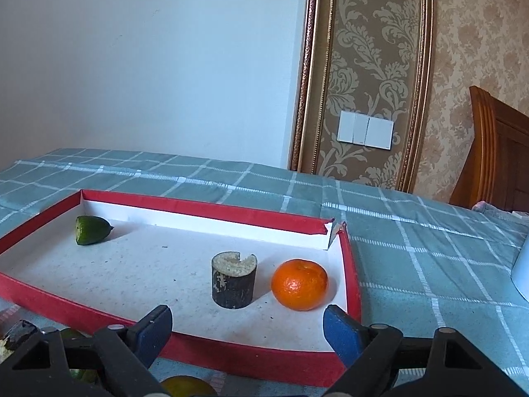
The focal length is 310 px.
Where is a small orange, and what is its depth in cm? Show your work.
Pixel: (300, 282)
Opposite edges: (273, 275), (326, 293)
Size in the image = √((326 - 273)² + (293 - 275)²) = 56 px
True size ≈ 4.4 cm
Depth = focal length × true size / size in the image = 310 × 4.4 / 56 = 24.4 cm
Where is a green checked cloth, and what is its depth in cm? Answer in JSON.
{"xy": [433, 264], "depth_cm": 33.0}
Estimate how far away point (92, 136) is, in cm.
85.3
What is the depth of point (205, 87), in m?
0.81
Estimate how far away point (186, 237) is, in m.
0.33
